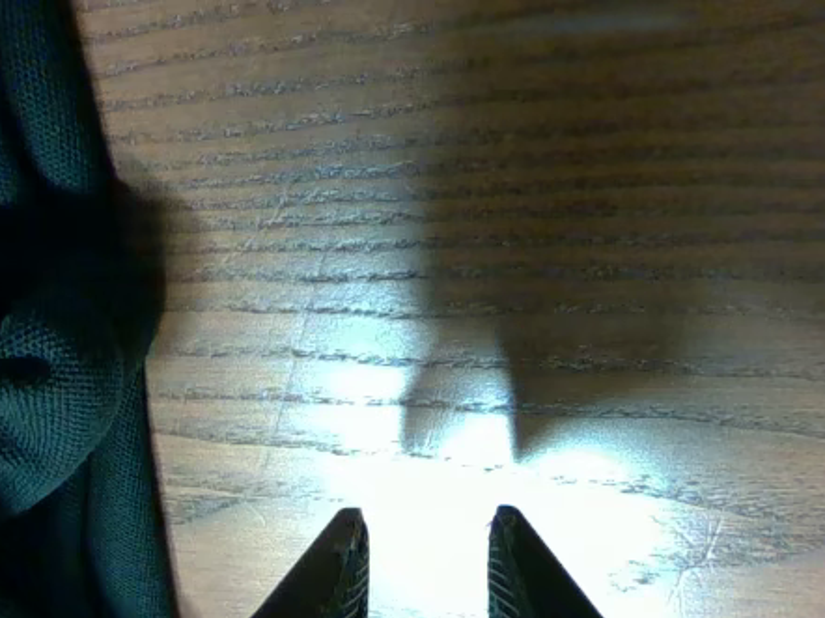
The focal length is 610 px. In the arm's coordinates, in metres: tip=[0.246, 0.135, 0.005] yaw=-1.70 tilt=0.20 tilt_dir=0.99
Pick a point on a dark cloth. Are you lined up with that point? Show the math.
Dark cloth: at (6, 562)
Spot straight below the gripper: (447, 487)
Gap right in the image ≈ -0.082 m
Gap up in the image ≈ -0.015 m
Image right, in the arm's axes = (cos(yaw), sin(yaw)) = (cos(-1.70), sin(-1.70)) = (-0.129, -0.992)
Image up, in the arm's axes = (-sin(yaw), cos(yaw)) = (0.992, -0.129)
Move = gap right × image right + gap up × image up = -0.082 × (-0.129, -0.992) + (-0.015) × (0.992, -0.129) = (-0.004, 0.083) m
New position = tip + move = (0.246, 0.135) + (-0.004, 0.083) = (0.242, 0.218) m
Length of the move = √((-0.004)² + 0.083²) = 0.083 m
Lined up (within 0.02 m)? 0.083 ≥ 0.02, so no
